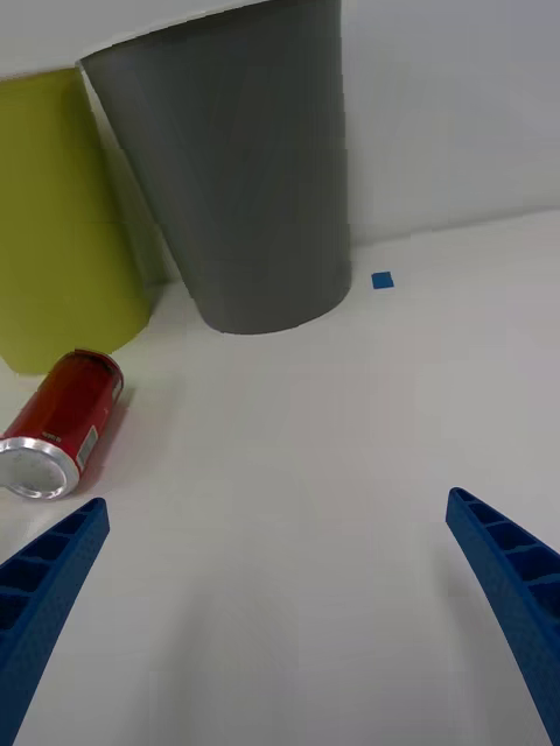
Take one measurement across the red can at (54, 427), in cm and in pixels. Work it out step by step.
Physical size ≈ 11.1 cm
Endpoints: (22, 495), (92, 352)
Apparent size = √((92 - 22)² + (495 - 352)²) = 159 px
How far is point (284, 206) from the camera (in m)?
0.346
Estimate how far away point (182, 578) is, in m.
0.225
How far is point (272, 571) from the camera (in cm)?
21.8
